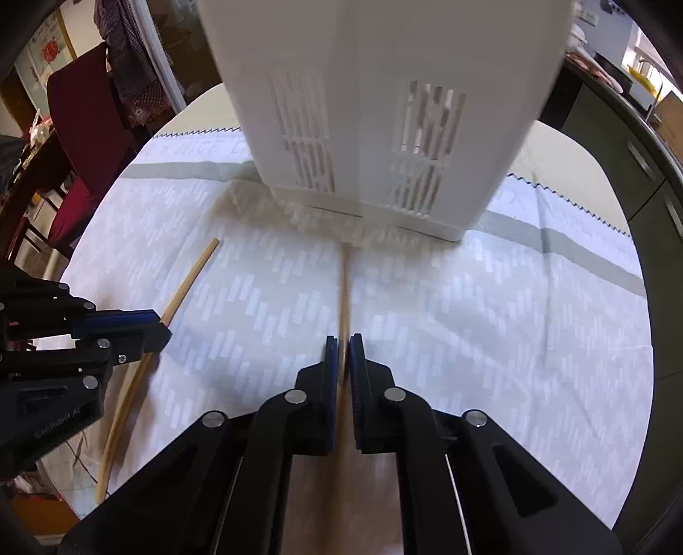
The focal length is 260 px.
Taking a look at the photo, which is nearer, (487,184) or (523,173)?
(487,184)

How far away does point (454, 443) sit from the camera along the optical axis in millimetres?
63

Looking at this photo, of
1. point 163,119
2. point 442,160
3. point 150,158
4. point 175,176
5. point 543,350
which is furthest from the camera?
point 163,119

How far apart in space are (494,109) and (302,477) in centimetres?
17.8

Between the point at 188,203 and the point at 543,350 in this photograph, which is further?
the point at 188,203

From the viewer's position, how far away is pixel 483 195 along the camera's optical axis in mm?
106

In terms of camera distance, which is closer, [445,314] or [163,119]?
[445,314]

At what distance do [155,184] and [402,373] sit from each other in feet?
0.870

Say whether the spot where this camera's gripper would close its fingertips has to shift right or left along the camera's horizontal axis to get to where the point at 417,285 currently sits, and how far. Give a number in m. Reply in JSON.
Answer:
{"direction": "right", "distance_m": 0.042}

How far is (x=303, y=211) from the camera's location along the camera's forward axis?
16.6 centimetres

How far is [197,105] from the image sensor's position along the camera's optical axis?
26.9 centimetres

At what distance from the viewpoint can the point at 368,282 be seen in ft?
0.470

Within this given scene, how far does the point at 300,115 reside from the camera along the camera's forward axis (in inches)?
3.85

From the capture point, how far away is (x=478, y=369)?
0.391 feet

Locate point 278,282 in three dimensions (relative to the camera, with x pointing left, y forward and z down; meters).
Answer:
(0.034, 0.146, 0.000)

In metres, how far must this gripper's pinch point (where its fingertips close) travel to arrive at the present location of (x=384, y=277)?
0.048

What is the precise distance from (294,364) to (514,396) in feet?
0.399

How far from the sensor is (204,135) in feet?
0.732

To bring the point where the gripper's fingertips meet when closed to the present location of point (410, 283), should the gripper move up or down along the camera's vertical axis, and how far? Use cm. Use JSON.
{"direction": "up", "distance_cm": 3.6}

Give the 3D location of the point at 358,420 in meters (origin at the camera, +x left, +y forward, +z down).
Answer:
(-0.006, 0.075, 0.044)

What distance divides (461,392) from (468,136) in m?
0.118

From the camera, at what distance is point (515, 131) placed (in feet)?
0.227

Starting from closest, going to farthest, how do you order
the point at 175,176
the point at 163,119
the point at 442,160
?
the point at 442,160 → the point at 175,176 → the point at 163,119

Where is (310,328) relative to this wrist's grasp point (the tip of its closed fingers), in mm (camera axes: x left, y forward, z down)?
(16, 6, -13)

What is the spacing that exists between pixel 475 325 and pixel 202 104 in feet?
1.322

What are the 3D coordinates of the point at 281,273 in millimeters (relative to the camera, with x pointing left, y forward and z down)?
(33, 148, -5)

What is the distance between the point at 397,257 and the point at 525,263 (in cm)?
9.0
